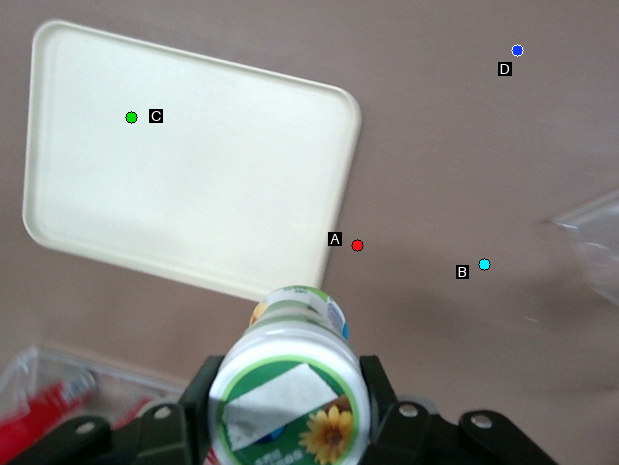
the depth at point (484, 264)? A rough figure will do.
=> 47 cm
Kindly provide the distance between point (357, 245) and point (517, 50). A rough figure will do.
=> 27 cm
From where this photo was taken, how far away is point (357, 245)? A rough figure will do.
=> 48 cm
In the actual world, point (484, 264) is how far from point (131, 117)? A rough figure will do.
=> 46 cm
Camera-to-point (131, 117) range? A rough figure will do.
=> 47 cm
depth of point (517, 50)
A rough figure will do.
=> 41 cm
